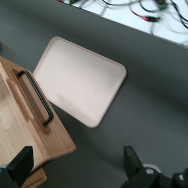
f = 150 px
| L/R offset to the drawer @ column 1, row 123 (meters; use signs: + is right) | -0.243 |
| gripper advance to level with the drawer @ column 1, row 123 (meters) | 0.289 |
